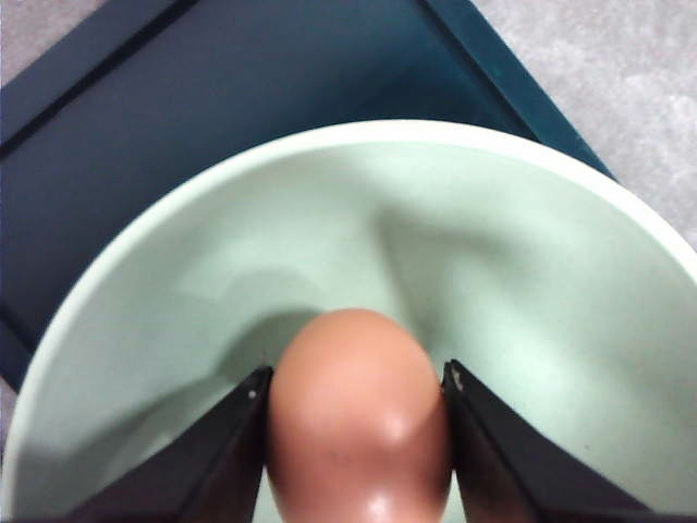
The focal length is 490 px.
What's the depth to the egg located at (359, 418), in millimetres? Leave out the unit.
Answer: 96
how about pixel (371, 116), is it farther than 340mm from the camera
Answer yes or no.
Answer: no
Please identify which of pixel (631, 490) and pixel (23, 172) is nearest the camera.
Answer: pixel (631, 490)
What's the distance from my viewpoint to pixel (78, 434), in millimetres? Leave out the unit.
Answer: 96
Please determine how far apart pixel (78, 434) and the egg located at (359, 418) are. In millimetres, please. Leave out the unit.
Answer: 54
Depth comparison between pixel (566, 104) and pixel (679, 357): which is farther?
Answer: pixel (566, 104)
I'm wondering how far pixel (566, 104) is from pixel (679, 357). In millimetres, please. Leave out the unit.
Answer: 81
